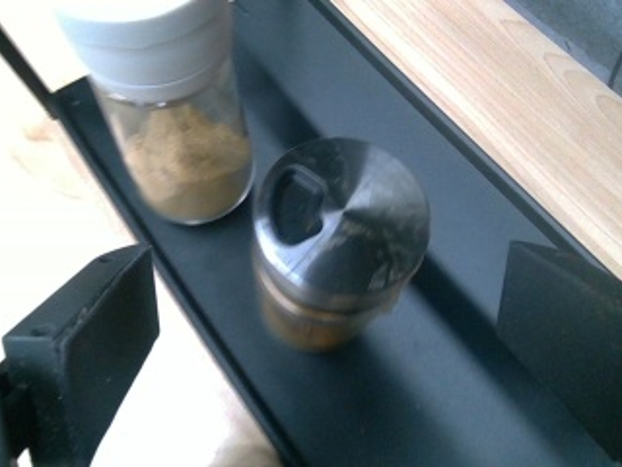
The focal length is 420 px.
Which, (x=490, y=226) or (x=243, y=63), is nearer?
(x=490, y=226)

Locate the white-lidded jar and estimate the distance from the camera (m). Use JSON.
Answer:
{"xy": [170, 107], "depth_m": 0.151}

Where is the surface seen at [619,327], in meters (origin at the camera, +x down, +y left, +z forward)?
(0.015, -0.049, 0.069)

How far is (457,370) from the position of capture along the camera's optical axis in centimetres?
22.8

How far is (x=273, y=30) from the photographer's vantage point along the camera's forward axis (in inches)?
11.93

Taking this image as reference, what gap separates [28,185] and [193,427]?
0.17 metres

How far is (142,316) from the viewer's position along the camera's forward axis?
0.09 metres

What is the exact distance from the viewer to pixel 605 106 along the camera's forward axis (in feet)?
1.01

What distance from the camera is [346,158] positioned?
13.8 cm

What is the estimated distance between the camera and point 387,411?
21.7cm

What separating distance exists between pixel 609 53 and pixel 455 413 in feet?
6.10

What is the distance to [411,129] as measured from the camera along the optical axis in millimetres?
282

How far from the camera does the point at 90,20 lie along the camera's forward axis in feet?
0.36

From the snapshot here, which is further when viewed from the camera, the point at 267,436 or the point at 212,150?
the point at 267,436

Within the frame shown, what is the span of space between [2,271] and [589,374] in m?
0.27

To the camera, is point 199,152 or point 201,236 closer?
point 199,152

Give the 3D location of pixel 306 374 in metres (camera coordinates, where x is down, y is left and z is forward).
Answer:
(0.074, 0.003, 0.220)

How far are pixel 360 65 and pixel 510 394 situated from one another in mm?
226
